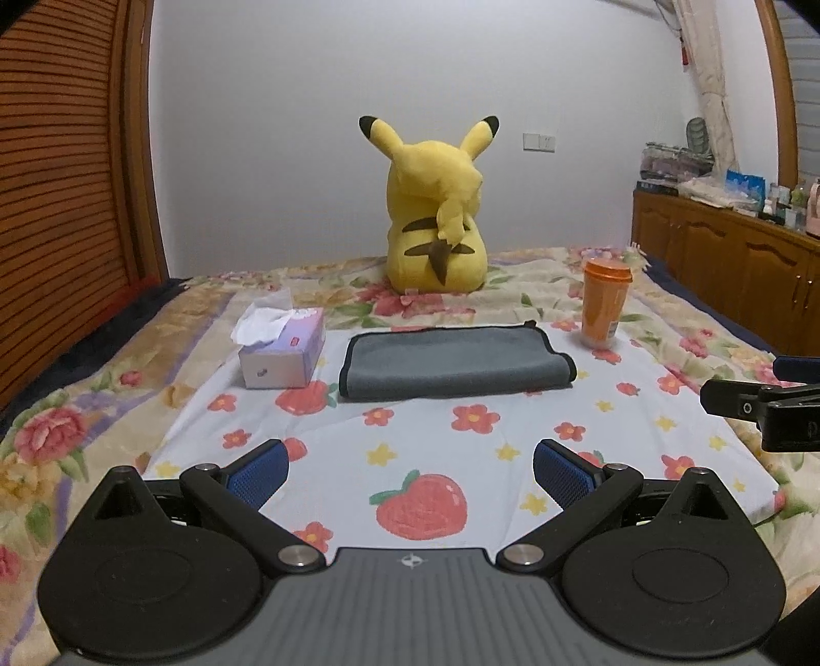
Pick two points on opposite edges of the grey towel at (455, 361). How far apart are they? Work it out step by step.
Actual span ~ 29.7 cm
Edges: (342, 369), (566, 354)
Span in pixels = sqrt((566 - 342)**2 + (369 - 354)**2) = 225 px
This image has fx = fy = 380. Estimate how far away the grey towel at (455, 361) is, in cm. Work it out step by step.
Depth = focal length * actual span / span in pixels = 380 * 29.7 / 225 = 50.2 cm
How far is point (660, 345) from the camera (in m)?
0.596
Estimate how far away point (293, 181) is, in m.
1.614
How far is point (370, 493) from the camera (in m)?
0.322
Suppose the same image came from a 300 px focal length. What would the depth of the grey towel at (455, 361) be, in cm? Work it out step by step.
Depth = focal length * actual span / span in pixels = 300 * 29.7 / 225 = 39.6 cm
